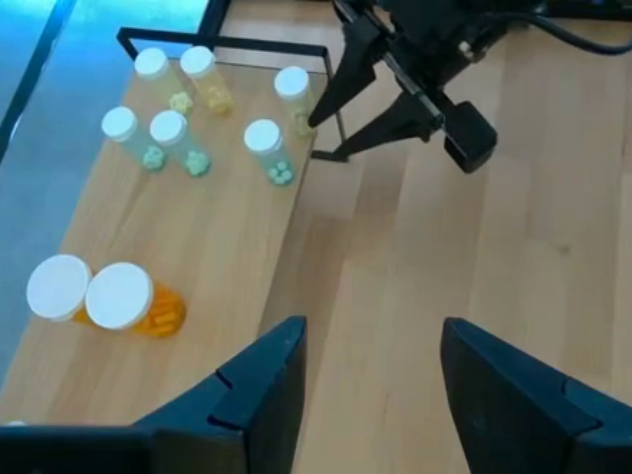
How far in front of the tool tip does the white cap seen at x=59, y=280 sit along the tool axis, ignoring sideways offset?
About 20.0 cm.
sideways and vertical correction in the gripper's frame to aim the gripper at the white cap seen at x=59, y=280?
Left by 20.1 cm and down by 6.5 cm.
